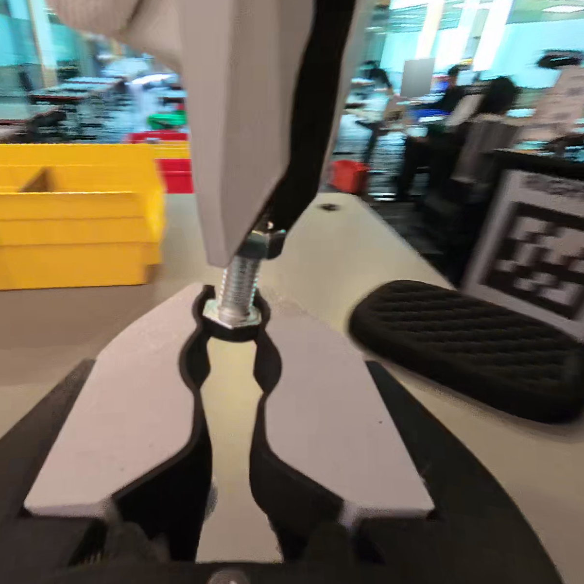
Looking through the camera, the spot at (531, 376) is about 12 inches away.
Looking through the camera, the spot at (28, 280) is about 14 inches away.
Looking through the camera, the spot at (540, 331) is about 15 inches away.
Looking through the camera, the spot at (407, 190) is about 181 inches away.
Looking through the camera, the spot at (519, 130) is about 78 inches away.
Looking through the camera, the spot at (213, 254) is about 4 inches away.
